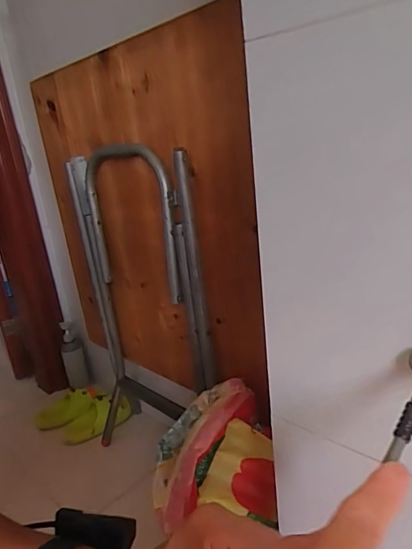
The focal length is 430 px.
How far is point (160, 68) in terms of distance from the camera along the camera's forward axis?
2.485 ft

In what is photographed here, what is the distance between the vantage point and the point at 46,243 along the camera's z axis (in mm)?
1379

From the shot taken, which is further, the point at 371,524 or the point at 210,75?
the point at 210,75

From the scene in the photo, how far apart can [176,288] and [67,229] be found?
0.53 metres

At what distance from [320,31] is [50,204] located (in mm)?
1167

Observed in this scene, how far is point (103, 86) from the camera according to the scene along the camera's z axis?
34.73 inches

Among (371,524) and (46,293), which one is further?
(46,293)

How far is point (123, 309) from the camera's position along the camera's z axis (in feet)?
3.56

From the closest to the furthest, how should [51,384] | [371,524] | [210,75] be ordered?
[371,524] → [210,75] → [51,384]

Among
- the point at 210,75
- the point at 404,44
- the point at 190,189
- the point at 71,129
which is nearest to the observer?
the point at 404,44

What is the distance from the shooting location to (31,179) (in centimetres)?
130.8

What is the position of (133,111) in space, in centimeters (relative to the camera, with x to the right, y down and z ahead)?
(-14.6, -32.6, 85.5)

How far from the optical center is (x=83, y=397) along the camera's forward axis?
1.35 meters

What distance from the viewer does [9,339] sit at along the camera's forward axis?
1544 mm

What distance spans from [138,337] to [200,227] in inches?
15.97

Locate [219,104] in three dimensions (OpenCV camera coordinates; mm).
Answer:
(21, -268, 677)

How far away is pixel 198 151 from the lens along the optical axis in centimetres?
75.6

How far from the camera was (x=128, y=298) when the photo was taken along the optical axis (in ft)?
3.48

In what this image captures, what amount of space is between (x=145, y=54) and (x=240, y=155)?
0.941 ft

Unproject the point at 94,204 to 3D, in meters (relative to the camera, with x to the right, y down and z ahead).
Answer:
(-0.265, -0.166, 1.013)

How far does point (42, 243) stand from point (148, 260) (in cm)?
60.8

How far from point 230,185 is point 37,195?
0.81 metres

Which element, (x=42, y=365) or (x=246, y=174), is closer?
(x=246, y=174)
